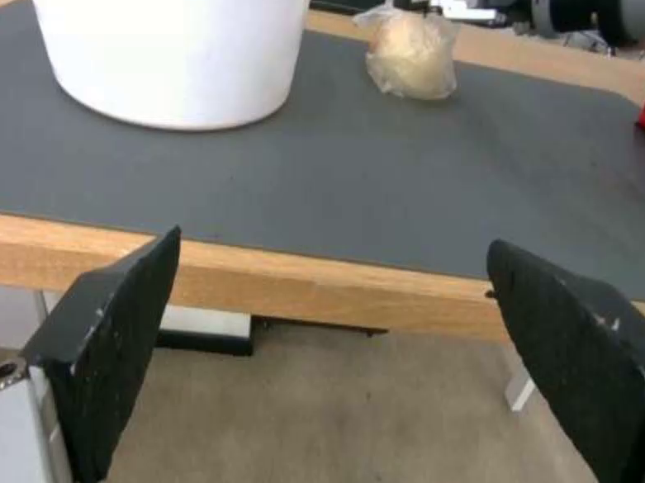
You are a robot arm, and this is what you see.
[request] Is it the case that the surface at (415, 10) is closer to the camera than the surface at (404, 295)?
[reply] nope
[request] How far is the surface at (505, 202) from where the picture was taken?
[reply] Roughly 30.7 cm.
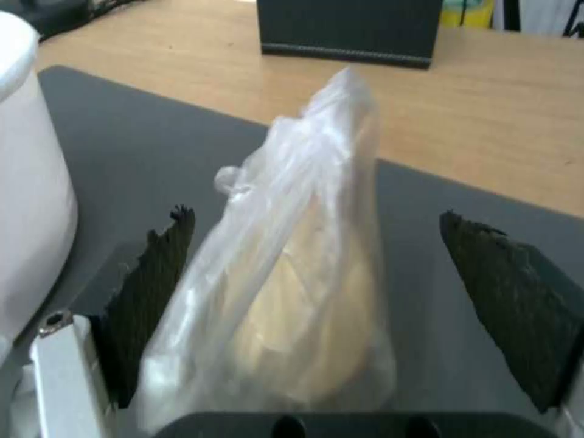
[request] Is it the case that the surface at (270, 41) is closer to the camera than the surface at (542, 171)?
[reply] nope
[request] How far is the surface at (462, 85) from where the picture was taken?
[reply] Roughly 29.6 cm.
